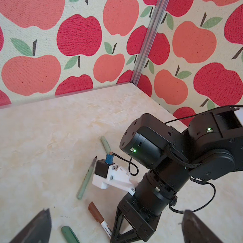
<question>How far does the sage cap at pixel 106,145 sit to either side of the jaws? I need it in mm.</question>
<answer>Left by 24 mm.</answer>
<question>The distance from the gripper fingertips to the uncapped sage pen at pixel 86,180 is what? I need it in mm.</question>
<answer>Around 329 mm.</answer>
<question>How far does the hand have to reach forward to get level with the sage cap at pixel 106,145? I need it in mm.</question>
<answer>Around 360 mm.</answer>
